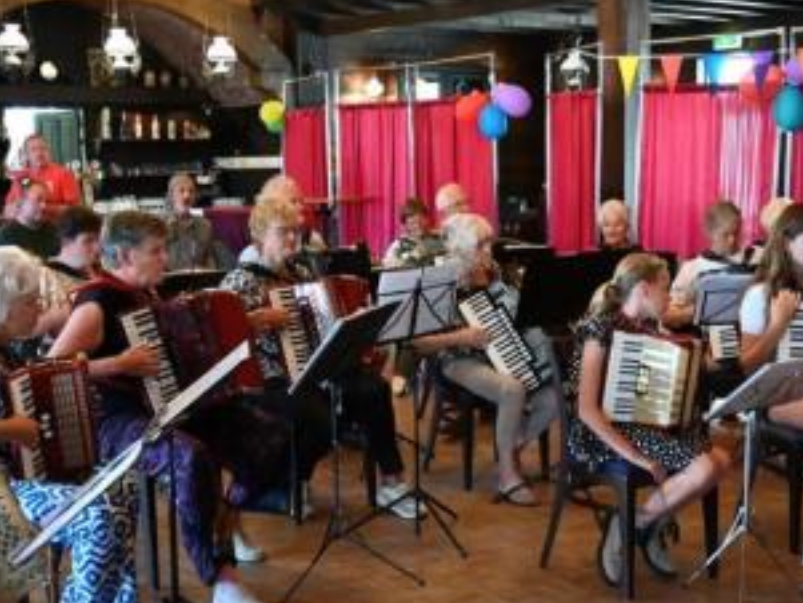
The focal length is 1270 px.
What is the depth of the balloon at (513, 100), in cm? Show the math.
Opposite edges: (490, 100), (532, 100)
True size ~ 31.6 cm
Size in the image = 532 - 490 = 42 px
Distance = focal length * true size / size in the image = 1270 * 31.6 / 42 = 955.5 cm
